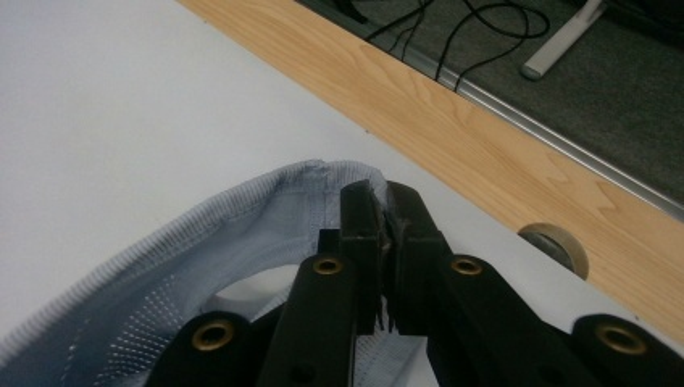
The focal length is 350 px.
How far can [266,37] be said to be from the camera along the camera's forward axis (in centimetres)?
34.6

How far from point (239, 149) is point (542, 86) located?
1.250 m

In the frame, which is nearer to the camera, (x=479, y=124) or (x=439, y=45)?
(x=479, y=124)

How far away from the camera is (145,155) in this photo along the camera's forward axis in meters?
0.253

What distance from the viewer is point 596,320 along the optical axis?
0.208ft

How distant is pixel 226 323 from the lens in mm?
64

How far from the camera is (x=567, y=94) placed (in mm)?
1174

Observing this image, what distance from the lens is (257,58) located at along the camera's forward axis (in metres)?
0.304

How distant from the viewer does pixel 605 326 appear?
0.062 meters

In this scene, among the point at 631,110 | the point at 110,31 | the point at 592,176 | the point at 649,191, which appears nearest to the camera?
the point at 592,176

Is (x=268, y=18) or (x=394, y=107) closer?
(x=394, y=107)

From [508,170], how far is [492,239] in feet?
0.255

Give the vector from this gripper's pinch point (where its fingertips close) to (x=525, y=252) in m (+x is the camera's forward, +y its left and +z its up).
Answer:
(0.108, -0.107, -0.031)

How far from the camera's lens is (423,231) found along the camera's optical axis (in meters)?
0.083

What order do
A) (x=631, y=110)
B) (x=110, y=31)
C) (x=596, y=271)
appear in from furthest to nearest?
(x=631, y=110) → (x=110, y=31) → (x=596, y=271)

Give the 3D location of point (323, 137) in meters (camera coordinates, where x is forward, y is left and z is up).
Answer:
(0.262, 0.013, 0.041)

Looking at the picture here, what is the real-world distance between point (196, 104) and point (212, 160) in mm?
59

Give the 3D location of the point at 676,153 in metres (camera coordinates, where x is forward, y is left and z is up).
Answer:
(1.056, -1.016, 0.118)

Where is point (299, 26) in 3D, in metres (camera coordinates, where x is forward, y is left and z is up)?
(0.356, 0.043, 0.170)

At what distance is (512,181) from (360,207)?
0.212 metres

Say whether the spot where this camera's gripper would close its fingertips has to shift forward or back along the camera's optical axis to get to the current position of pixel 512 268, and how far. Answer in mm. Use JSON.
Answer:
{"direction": "forward", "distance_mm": 103}

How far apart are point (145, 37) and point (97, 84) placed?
0.063 meters

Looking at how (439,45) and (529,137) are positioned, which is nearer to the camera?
(529,137)

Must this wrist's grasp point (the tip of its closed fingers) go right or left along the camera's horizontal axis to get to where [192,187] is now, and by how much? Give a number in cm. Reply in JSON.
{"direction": "left", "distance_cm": 11.1}

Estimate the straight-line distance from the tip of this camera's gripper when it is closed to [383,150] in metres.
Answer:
0.151

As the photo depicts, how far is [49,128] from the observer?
26.5 cm

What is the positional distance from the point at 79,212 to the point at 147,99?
0.337 feet
